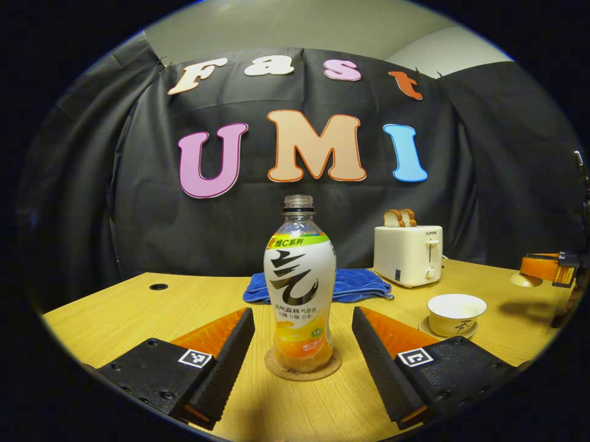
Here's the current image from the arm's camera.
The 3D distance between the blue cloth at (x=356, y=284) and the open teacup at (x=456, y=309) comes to 25 cm.
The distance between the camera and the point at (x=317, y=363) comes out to 16 cm.
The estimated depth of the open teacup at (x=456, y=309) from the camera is 18 cm.
